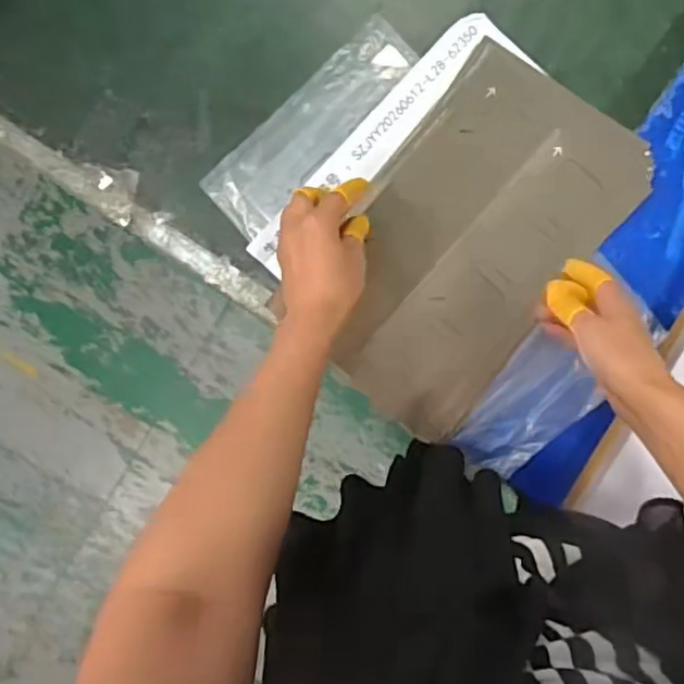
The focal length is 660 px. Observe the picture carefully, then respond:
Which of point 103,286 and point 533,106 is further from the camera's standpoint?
point 103,286

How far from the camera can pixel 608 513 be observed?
53.5 centimetres

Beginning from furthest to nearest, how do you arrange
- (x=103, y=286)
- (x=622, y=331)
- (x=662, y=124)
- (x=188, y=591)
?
(x=103, y=286)
(x=662, y=124)
(x=622, y=331)
(x=188, y=591)

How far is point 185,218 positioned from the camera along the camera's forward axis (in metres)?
0.61

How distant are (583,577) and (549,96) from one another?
1.261ft

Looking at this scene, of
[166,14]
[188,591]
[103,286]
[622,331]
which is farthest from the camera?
[103,286]

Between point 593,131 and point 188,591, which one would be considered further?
point 593,131

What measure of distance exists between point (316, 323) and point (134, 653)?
221 millimetres

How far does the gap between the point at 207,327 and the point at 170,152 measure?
0.85 m

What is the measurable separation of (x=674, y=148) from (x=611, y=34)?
116mm

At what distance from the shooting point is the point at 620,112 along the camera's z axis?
1.785ft

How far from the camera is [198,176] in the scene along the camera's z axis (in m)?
0.60

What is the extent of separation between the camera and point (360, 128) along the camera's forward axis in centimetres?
58.1

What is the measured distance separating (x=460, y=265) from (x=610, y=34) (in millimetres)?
245

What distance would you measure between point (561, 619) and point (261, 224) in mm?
402

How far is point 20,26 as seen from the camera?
62.7 cm

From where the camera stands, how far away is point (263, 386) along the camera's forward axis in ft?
1.37

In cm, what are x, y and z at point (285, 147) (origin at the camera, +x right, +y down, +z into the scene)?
(-5.0, -17.8, 59.5)

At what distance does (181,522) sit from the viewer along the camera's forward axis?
1.204 ft

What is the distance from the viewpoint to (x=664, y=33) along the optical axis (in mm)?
529

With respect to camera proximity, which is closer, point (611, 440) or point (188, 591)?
point (188, 591)

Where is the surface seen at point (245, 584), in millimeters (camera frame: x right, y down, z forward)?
(-49, 125, 365)

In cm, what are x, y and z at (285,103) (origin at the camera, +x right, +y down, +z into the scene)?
(-5.0, -21.7, 59.1)
